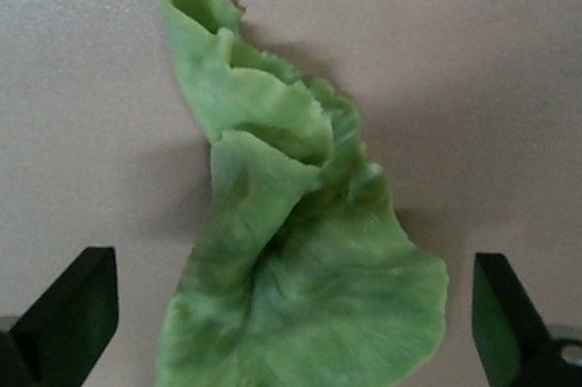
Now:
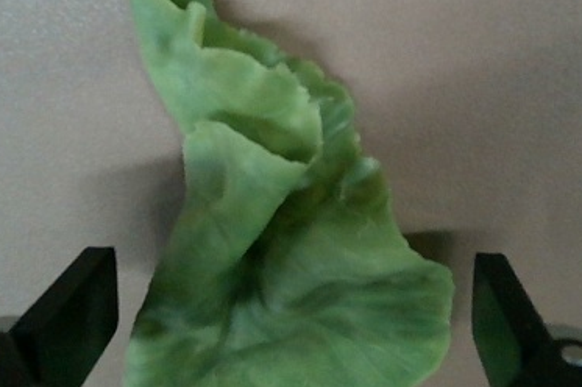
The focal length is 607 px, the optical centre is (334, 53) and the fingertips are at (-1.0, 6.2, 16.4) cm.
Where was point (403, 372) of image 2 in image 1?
[403, 357]
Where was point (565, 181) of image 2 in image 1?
[551, 181]
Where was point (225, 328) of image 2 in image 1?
[247, 312]
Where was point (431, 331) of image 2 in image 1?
[428, 319]
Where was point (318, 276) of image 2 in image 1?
[329, 266]
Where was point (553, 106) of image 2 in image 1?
[543, 110]
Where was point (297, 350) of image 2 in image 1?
[308, 336]
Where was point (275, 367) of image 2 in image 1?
[289, 351]
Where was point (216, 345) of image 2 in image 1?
[238, 328]
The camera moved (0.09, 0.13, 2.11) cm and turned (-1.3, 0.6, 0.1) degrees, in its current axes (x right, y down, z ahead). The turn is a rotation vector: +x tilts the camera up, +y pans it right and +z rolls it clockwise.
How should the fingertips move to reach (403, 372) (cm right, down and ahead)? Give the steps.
Match in image 1: (403, 357)
Lens distortion: small
Corrected for the turn = (403, 357) rotated by (1.3, -0.6, -0.1) degrees = (396, 340)
Parallax in y = 340 - 372 = -32 px
Pixels from centre = 340 - 53 = 287 px
Depth = (focal length · move down - pixels from centre · move ahead) / parallax = (607 · 0.13 - 287 · 2.11) / (-32) = (78.91 - 605.57) / (-32) = -526.66 / (-32) = 16.5 cm
Right of the camera = (x - centre x) · depth / focal length = (403 - 334) · 16.5 / 607 = 1.9 cm
Down from the camera = (y - centre y) · depth / focal length = (372 - 53) · 16.5 / 607 = 8.7 cm
From the fingertips = (right, down, depth) - fingertips = (1.9, 8.7, 16.5) - (-1.0, 6.2, 16.4) = (2.9, 2.5, 0.1) cm
Is that point where the fingertips would close? no
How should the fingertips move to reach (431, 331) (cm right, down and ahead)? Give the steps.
Match in image 1: (428, 319)
Lens distortion: small
Corrected for the turn = (428, 319) rotated by (1.3, -0.6, -0.1) degrees = (421, 302)
Parallax in y = 302 - 331 = -29 px
Pixels from centre = 302 - 53 = 249 px
Depth = (focal length · move down - pixels from centre · move ahead) / parallax = (607 · 0.13 - 249 · 2.11) / (-29) = (78.91 - 525.39) / (-29) = -446.48 / (-29) = 15.4 cm
Right of the camera = (x - centre x) · depth / focal length = (431 - 334) · 15.4 / 607 = 2.5 cm
Down from the camera = (y - centre y) · depth / focal length = (331 - 53) · 15.4 / 607 = 7.1 cm
From the fingertips = (right, down, depth) - fingertips = (2.5, 7.1, 15.4) - (-1.0, 6.2, 16.4) = (3.5, 0.9, -1.0) cm
Is that point where the fingertips would close? maybe
